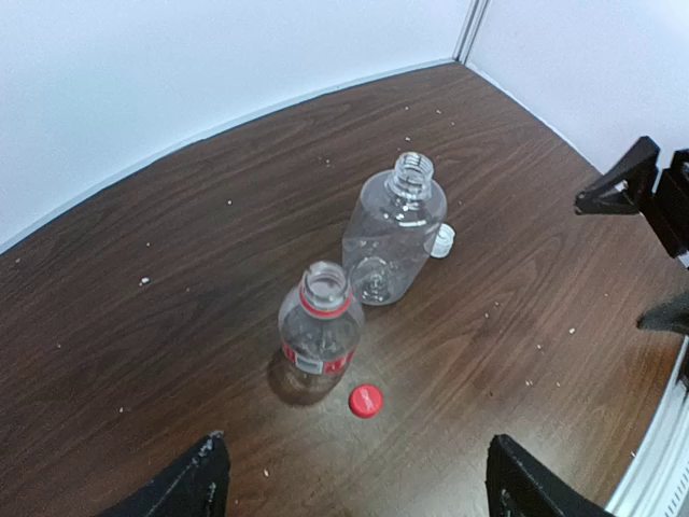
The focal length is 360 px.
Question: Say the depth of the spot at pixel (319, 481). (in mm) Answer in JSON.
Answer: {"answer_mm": 281}

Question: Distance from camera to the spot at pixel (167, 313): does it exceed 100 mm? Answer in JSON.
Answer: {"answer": true}

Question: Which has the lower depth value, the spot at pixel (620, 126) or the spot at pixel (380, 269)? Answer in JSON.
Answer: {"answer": "spot at pixel (380, 269)"}

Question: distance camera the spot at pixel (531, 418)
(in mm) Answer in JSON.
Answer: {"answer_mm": 331}

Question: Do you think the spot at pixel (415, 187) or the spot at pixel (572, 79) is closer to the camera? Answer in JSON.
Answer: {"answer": "spot at pixel (415, 187)"}

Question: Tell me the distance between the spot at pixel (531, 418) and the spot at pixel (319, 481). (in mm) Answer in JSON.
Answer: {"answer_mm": 226}

